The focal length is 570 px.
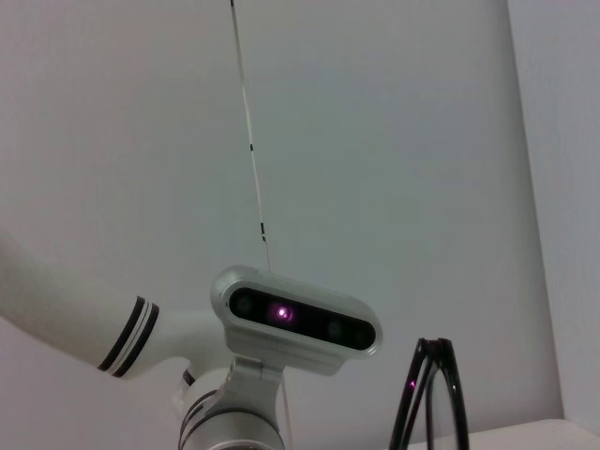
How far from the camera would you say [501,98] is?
77.1cm

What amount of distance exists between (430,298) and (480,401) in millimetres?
164

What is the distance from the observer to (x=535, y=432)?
2.496 feet

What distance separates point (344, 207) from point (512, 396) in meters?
0.36

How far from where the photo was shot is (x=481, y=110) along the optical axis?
76.6 centimetres

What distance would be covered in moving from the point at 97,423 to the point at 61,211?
0.834 feet

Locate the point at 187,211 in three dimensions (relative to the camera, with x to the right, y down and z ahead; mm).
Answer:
(-145, -18, 691)

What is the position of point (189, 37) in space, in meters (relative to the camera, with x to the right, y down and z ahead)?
(-0.138, -0.224, 0.678)

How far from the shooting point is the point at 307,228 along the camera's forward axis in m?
0.72

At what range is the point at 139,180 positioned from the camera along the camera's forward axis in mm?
677

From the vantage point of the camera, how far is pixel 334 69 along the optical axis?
0.72 metres

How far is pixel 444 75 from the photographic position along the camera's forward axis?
29.66 inches

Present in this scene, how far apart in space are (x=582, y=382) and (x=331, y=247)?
0.37 meters

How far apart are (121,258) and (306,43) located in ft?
1.13

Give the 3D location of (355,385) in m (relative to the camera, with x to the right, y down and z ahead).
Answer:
(0.064, 0.208, 0.744)

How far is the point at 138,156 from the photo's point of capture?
26.60 inches

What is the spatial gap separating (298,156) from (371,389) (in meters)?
0.32

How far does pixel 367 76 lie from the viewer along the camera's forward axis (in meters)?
0.73
